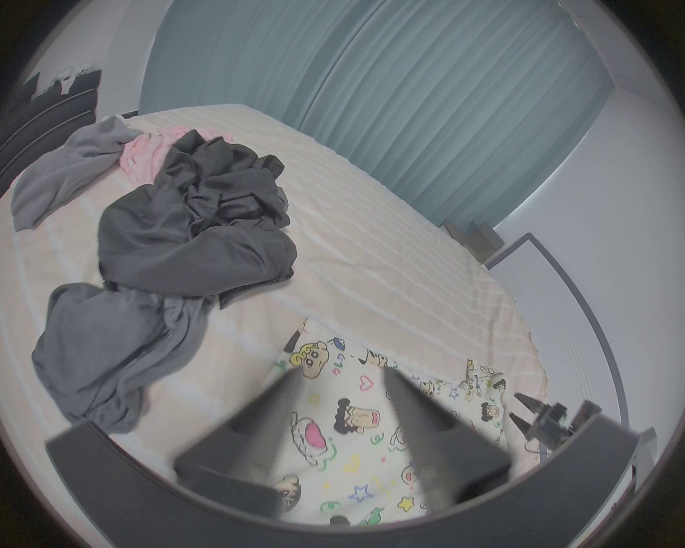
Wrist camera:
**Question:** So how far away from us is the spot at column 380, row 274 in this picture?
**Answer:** 15.9 inches

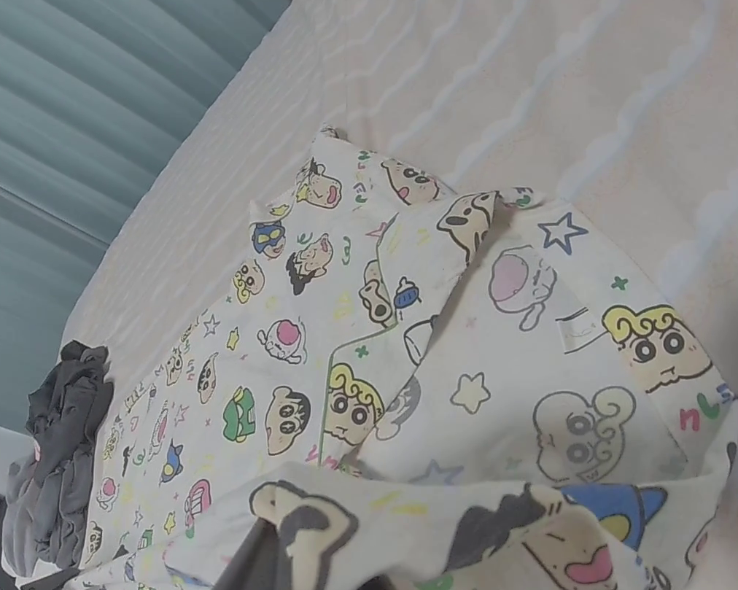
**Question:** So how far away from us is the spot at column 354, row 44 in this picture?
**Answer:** 18.1 inches

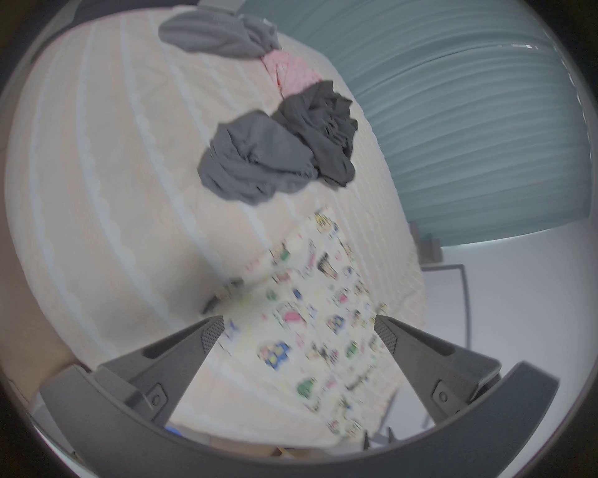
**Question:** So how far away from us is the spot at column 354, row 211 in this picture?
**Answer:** 17.9 inches

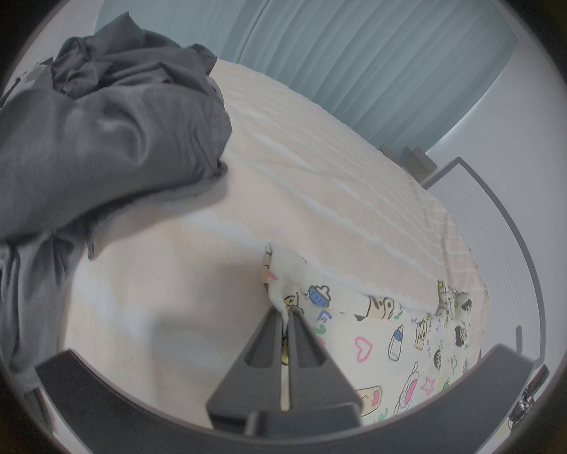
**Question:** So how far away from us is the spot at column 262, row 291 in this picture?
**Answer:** 3.6 inches

